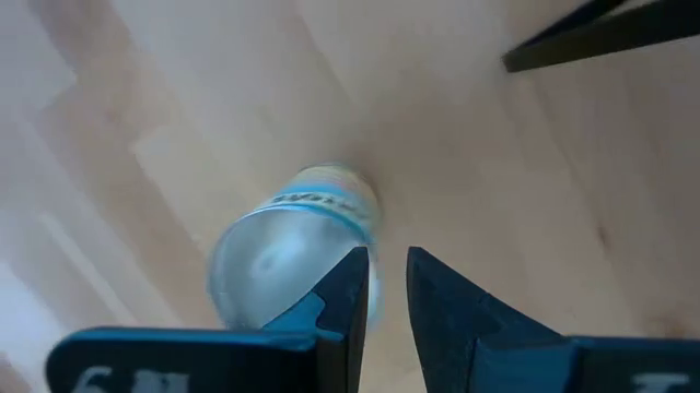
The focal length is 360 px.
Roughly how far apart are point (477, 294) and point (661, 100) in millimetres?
205

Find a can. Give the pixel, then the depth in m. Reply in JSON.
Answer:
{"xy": [291, 257], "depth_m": 0.134}

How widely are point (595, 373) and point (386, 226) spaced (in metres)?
0.19

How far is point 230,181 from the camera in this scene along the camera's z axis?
0.759 ft

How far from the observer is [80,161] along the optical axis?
0.24 meters

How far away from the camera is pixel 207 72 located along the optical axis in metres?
0.21

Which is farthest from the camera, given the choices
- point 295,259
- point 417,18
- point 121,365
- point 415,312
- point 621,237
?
point 621,237

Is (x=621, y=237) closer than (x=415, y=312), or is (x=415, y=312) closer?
(x=415, y=312)

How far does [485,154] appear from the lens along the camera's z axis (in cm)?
21.2

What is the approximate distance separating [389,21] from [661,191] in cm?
18.8

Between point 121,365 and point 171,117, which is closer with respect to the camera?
point 121,365

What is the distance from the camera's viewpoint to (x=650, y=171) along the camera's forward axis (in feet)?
0.67

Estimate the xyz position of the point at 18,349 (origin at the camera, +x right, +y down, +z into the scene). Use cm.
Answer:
(-27.2, 12.2, 28.6)

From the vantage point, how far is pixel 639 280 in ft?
0.73

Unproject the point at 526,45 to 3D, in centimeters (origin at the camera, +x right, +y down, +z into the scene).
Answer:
(9.5, -8.5, 19.2)

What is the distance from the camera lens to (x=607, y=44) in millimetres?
109

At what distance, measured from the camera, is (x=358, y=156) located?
219 millimetres

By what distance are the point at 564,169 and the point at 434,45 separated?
107 millimetres
